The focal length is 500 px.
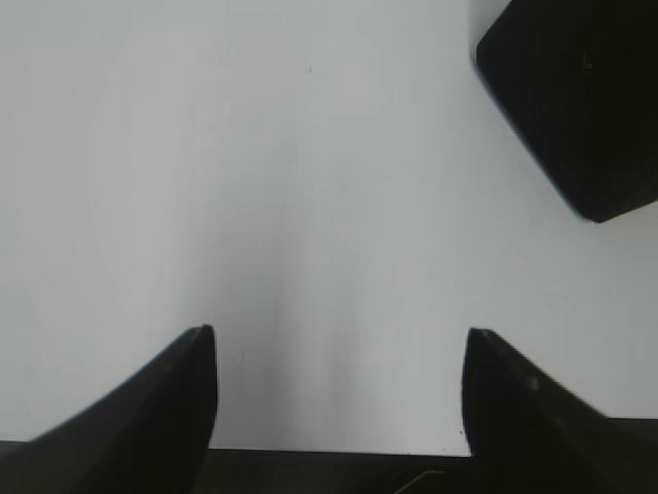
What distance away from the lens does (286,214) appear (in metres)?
0.34

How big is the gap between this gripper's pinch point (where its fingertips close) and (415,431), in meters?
0.20

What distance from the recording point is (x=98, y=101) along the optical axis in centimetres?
36.2

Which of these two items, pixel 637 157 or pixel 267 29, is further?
pixel 267 29

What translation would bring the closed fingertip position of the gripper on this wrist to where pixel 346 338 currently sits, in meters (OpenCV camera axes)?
(0.009, 0.035, 0.191)

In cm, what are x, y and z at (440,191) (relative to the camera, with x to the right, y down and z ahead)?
(7.5, -2.6, 34.0)

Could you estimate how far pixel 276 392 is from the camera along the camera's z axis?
0.30 m

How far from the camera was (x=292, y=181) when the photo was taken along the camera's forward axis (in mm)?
343

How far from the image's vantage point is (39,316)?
316 mm

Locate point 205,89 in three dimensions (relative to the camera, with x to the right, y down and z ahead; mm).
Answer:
(-89, -101, 365)

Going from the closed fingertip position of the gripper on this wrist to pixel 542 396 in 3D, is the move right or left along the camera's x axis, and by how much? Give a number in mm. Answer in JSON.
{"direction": "right", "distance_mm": 34}

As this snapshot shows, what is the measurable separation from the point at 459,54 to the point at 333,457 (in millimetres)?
286

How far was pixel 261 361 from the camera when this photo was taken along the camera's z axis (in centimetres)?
30.7

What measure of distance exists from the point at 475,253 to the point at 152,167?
0.733ft

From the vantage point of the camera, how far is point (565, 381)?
0.992ft

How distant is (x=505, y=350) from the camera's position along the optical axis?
0.10 m

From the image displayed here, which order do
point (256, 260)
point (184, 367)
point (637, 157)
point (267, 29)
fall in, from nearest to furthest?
point (184, 367) → point (637, 157) → point (256, 260) → point (267, 29)

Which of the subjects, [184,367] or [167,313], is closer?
[184,367]

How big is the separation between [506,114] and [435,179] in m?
0.07

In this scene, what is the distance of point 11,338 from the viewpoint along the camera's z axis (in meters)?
0.31

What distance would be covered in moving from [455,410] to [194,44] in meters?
0.31

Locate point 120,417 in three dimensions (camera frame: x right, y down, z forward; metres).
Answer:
(-0.033, 0.029, 0.080)

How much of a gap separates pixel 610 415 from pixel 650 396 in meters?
0.03

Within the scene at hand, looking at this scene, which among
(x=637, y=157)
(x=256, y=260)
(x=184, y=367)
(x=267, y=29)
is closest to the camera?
(x=184, y=367)

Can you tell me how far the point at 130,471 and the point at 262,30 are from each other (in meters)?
0.36

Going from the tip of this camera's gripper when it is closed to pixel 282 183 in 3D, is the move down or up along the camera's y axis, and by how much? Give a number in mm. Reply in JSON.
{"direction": "up", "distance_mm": 63}
